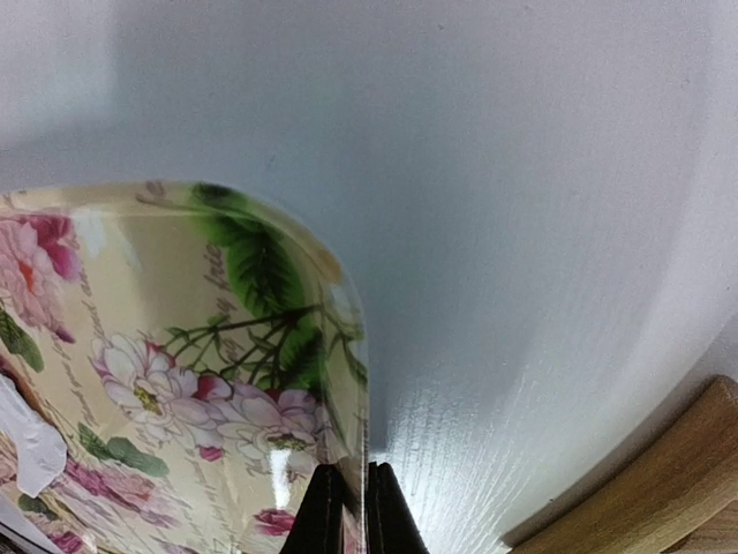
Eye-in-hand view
The camera sees the spot at pixel (451, 323) at a depth of 7 cm.
The photo places the spot at pixel (69, 442) at a depth of 10 cm.
Of the spot at pixel (445, 507) and the spot at pixel (91, 278), the shallower in depth is the spot at pixel (91, 278).
